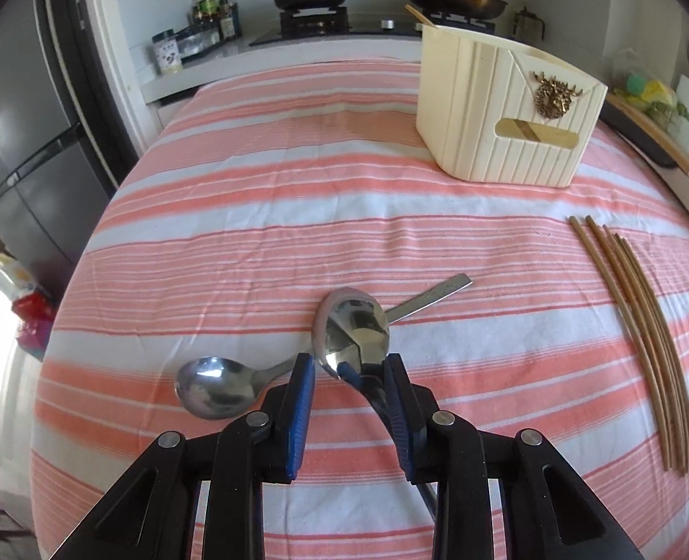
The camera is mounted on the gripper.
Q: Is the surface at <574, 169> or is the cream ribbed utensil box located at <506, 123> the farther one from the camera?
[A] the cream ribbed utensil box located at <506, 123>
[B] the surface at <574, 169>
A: [B]
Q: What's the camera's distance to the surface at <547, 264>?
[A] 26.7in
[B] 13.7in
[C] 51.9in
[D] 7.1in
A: [D]
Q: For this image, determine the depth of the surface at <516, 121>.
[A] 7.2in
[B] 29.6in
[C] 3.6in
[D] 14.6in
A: [A]
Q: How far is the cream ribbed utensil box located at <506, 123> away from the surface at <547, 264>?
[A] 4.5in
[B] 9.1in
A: [A]
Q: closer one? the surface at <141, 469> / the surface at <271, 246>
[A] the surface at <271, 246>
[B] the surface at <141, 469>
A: [B]
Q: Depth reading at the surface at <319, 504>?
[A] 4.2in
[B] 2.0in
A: [A]
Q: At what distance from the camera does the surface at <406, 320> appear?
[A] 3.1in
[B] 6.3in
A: [B]
